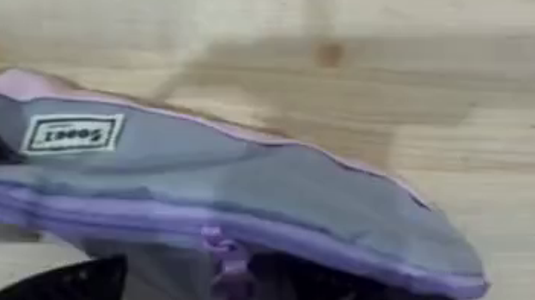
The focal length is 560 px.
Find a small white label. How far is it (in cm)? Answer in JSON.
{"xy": [64, 133], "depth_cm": 22.1}
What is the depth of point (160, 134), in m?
0.23
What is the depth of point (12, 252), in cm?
29.5
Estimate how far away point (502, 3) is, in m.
0.24
